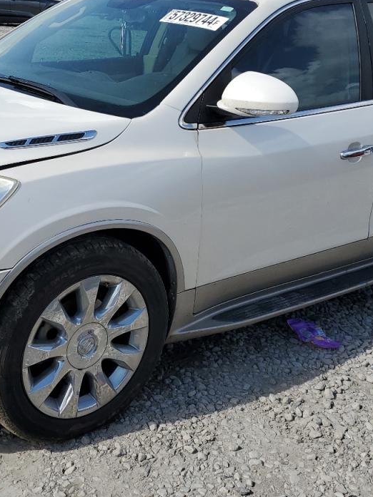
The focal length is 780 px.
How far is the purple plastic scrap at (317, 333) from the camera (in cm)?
430.9
